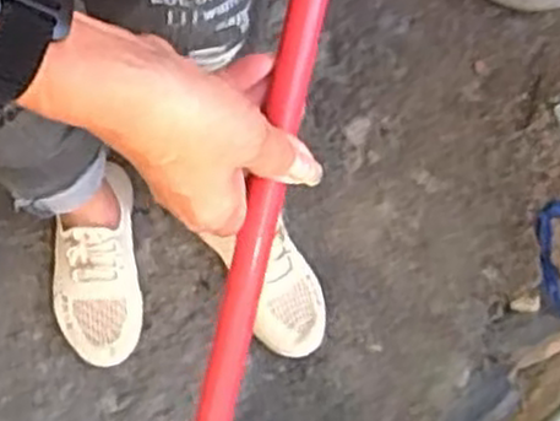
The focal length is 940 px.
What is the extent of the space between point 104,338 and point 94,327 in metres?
0.017

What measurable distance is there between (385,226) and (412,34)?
276 mm

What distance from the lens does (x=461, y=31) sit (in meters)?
1.258

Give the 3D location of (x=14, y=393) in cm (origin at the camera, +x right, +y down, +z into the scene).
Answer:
(-31.0, 21.2, 109.8)

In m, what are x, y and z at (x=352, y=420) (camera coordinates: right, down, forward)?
(0.085, 0.246, 1.109)

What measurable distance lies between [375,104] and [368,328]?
303mm

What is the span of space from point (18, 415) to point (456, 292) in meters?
0.541

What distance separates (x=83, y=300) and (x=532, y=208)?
1.845 feet

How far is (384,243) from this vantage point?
116.6cm

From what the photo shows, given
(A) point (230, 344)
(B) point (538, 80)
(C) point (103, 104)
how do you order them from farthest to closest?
(B) point (538, 80) → (A) point (230, 344) → (C) point (103, 104)

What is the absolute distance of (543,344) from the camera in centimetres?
118.7

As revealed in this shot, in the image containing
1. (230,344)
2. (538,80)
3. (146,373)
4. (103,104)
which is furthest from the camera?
(538,80)

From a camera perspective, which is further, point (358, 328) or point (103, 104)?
point (358, 328)

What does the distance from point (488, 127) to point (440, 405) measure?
35.8 cm

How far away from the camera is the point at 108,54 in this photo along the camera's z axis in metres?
0.377

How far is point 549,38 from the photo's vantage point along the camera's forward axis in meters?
1.246

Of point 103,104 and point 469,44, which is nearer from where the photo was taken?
point 103,104

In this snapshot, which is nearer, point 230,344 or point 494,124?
point 230,344

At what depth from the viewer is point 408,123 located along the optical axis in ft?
4.036

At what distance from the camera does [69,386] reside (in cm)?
110.5

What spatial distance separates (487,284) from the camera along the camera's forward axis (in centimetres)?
115.6

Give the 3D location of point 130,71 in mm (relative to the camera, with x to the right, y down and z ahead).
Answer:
(-61, -57, 380)

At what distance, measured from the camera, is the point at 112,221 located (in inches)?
42.14
